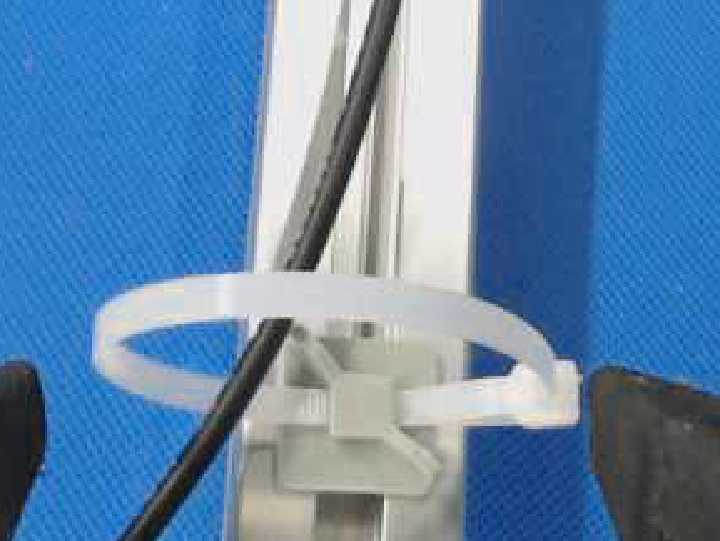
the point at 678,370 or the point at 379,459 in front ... The point at 379,459.
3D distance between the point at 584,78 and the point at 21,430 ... 139 millimeters.
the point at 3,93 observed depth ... 250 millimeters.
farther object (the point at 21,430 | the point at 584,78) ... The point at 584,78.
